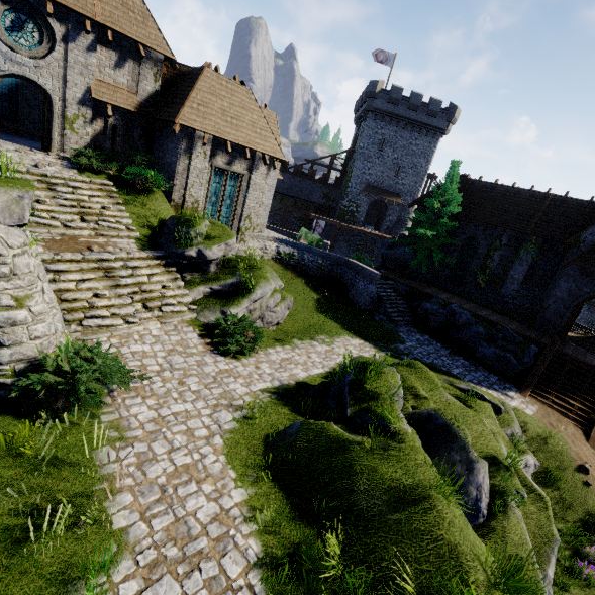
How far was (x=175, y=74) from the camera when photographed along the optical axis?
17.3m

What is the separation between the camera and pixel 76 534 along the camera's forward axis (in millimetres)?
5119

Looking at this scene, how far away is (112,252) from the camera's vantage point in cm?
1183

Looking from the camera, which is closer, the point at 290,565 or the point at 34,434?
the point at 290,565

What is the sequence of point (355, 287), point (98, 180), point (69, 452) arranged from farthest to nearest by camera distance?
point (355, 287), point (98, 180), point (69, 452)

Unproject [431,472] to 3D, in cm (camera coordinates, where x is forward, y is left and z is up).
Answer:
(689, -285, -367)

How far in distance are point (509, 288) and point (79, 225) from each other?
1070 inches

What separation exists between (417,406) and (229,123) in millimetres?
16359

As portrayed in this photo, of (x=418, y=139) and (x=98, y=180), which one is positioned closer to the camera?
(x=98, y=180)

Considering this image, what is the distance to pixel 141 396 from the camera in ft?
27.1

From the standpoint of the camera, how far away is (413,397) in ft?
39.0

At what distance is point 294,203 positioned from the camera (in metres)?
45.1

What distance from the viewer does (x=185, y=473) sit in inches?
261

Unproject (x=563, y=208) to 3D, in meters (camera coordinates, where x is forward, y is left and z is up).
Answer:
(22.55, -19.06, 6.42)

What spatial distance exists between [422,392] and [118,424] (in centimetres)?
998

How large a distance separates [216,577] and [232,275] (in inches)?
402

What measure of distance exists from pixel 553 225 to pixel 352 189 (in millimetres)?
24738

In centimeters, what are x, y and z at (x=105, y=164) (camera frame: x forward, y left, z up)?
(1484, 879, 616)

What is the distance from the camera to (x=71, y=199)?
12.6 meters

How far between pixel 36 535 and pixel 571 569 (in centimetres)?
1436

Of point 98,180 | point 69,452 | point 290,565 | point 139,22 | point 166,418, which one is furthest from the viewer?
point 139,22

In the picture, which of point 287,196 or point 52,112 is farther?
point 287,196

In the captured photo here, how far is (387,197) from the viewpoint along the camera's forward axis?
42.2 meters
